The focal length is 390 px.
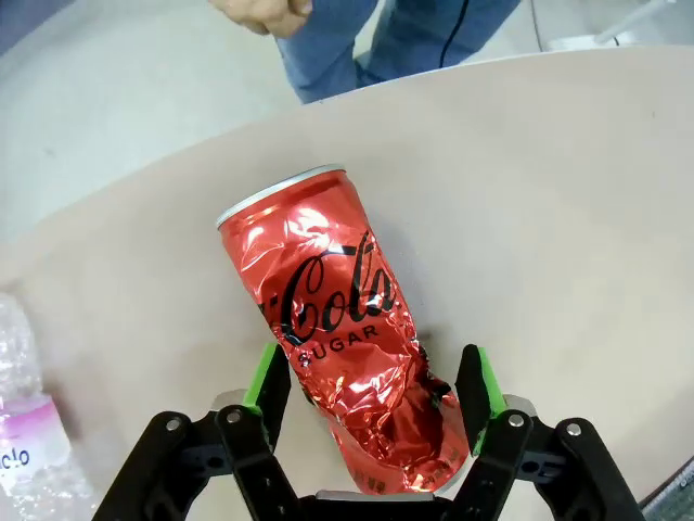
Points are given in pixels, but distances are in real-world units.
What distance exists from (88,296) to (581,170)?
254 millimetres

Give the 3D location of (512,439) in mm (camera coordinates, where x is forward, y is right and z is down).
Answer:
(90, 43, 45)

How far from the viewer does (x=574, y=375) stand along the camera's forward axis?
0.178 metres

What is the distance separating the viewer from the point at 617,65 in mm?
172

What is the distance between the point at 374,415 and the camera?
12.6 cm

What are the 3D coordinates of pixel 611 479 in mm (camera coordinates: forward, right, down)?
(70, 64, 52)

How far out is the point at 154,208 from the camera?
0.162 m

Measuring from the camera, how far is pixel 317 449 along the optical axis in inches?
6.79

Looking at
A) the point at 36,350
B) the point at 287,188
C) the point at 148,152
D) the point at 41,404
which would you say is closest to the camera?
the point at 287,188

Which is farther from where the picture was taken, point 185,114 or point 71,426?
point 185,114

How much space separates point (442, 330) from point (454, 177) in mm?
69

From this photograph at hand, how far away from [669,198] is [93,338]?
0.327 m

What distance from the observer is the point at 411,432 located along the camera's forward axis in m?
0.127

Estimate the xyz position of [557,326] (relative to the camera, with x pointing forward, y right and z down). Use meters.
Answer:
(0.176, 0.105, 0.030)

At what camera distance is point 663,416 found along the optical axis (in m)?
0.186

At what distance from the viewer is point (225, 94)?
101.2 centimetres

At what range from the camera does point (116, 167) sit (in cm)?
99.9

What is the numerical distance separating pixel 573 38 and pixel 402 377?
1595 mm

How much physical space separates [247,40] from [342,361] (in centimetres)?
116.0

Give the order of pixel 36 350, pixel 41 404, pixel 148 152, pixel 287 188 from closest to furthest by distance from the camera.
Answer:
pixel 287 188 < pixel 41 404 < pixel 36 350 < pixel 148 152

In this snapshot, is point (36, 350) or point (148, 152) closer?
point (36, 350)

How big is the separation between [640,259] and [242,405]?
0.695ft

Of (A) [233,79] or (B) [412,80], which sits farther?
(A) [233,79]
